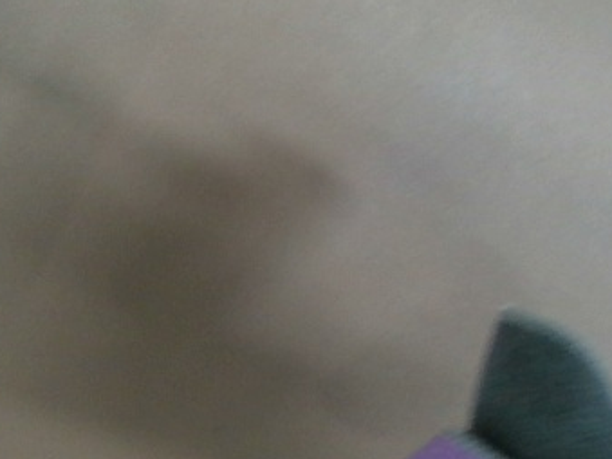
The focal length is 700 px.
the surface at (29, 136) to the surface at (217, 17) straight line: 9.8 cm
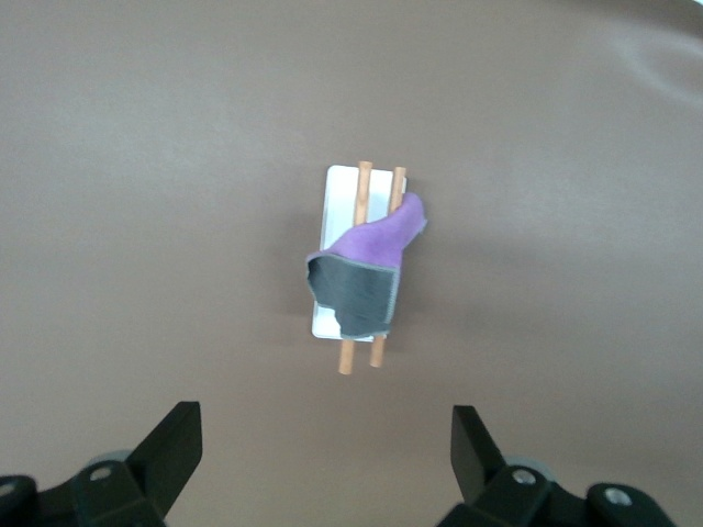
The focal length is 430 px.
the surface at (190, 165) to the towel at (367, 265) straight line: 28.2 cm
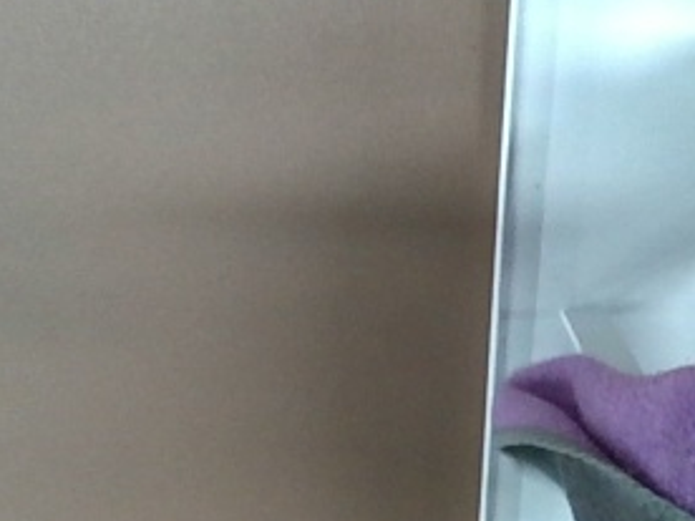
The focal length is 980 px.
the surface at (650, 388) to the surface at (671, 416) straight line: 0.9 cm
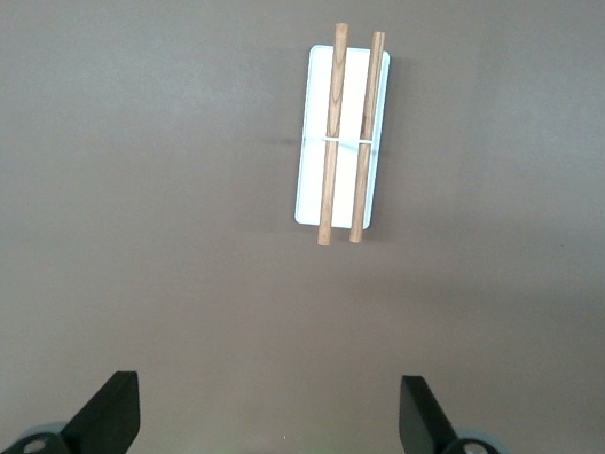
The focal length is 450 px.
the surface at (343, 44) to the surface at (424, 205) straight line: 26.1 cm
